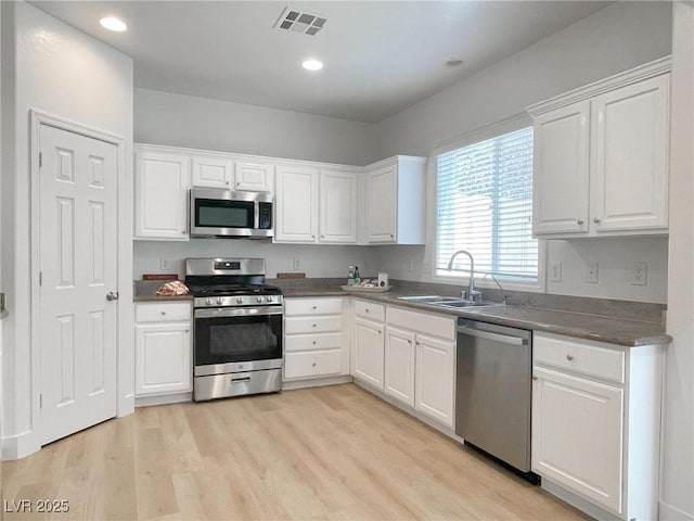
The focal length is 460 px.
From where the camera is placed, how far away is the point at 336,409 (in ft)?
12.3

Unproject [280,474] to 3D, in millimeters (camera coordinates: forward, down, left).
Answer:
(2613, 1223, 381)

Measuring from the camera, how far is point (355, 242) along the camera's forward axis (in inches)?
194

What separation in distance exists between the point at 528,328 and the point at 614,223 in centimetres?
70

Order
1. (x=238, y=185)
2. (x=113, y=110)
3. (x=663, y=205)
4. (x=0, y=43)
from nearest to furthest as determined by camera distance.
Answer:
(x=663, y=205), (x=0, y=43), (x=113, y=110), (x=238, y=185)

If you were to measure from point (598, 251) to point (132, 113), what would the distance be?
3702mm

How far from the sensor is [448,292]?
409cm

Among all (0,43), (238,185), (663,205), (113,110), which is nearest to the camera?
(663,205)

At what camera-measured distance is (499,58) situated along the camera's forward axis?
3.51 metres

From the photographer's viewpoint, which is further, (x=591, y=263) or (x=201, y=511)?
(x=591, y=263)

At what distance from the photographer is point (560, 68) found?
10.2 ft

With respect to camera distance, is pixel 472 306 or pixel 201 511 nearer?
pixel 201 511

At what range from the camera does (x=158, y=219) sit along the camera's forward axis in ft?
13.1

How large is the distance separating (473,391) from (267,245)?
2.70m

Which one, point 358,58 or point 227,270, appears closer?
point 358,58

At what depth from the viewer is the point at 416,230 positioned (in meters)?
4.46

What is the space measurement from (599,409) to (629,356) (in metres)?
0.30

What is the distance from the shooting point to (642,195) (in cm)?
224

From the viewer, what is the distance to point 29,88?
9.39 feet

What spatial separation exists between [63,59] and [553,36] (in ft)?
11.0

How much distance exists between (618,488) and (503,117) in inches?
103

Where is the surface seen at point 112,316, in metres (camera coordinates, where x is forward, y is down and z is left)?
(3.49, 0.43, 1.79)

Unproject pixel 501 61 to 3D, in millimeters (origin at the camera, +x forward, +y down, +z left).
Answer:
(3557, -1546, -1201)
